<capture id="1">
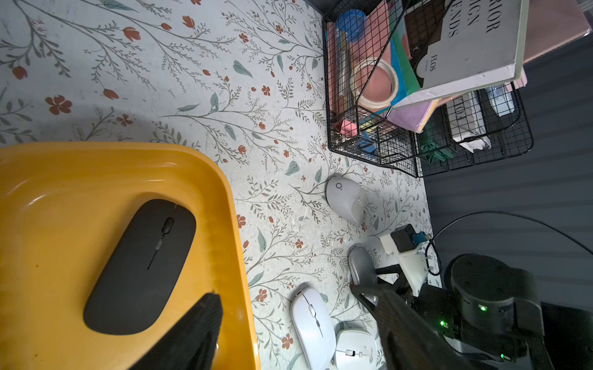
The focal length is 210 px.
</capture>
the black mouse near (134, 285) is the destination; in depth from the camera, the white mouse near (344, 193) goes closer
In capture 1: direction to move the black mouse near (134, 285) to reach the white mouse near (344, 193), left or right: right
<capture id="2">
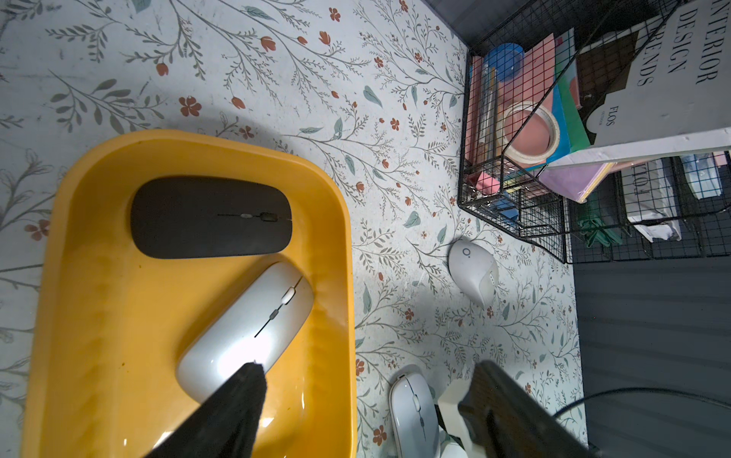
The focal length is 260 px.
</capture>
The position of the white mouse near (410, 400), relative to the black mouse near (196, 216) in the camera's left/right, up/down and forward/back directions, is 170 mm to the right, 182 mm down and 94 mm forward.
